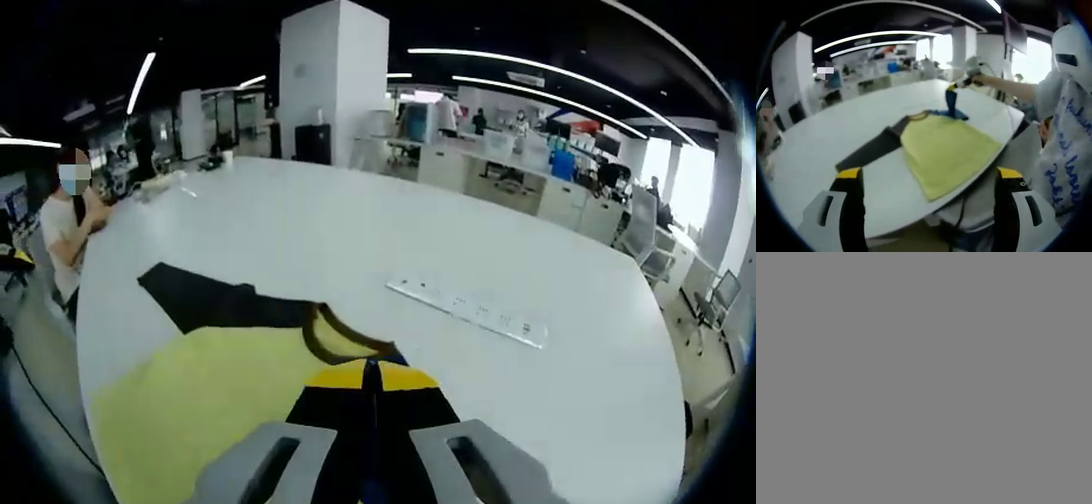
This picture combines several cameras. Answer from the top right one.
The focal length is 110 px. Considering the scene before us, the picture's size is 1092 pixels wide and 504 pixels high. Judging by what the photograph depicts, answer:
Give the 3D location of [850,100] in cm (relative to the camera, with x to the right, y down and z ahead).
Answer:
(-80.0, -23.6, 93.4)

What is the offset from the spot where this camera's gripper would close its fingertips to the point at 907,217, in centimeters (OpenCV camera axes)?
(-5.1, 19.1, 8.2)

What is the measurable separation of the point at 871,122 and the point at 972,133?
0.541m

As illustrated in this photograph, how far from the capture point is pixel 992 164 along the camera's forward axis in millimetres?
338

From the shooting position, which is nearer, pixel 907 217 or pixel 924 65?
pixel 907 217

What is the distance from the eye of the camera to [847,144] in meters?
0.422

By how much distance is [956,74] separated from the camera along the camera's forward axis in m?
3.712

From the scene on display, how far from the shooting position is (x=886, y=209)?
221 millimetres

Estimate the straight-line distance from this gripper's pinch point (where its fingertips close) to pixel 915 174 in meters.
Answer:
0.233

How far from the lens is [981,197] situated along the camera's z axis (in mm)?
244

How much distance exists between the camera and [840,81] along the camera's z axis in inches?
64.24

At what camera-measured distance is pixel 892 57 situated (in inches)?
188.79

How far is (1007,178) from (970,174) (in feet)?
0.912

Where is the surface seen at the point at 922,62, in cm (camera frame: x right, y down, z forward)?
(-14.8, -152.1, 254.4)

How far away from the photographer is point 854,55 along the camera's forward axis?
4.049 m

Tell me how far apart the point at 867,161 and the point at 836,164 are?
6.08 inches

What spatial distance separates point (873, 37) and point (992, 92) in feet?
19.198

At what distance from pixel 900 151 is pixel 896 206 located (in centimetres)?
21.6

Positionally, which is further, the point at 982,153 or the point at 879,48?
the point at 879,48

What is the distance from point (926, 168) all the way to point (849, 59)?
21.190 ft

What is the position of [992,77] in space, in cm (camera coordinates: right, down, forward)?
(27.2, -18.8, 38.4)

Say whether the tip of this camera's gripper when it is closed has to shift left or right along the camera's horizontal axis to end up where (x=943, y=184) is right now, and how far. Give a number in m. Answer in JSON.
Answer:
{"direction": "right", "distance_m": 0.049}

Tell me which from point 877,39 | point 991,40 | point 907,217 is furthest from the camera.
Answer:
point 877,39

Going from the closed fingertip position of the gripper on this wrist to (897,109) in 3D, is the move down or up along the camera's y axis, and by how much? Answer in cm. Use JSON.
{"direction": "up", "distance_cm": 14.3}

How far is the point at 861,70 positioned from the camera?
6.249 feet

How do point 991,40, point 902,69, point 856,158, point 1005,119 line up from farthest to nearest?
point 991,40 → point 902,69 → point 1005,119 → point 856,158

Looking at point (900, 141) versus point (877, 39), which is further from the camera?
point (877, 39)
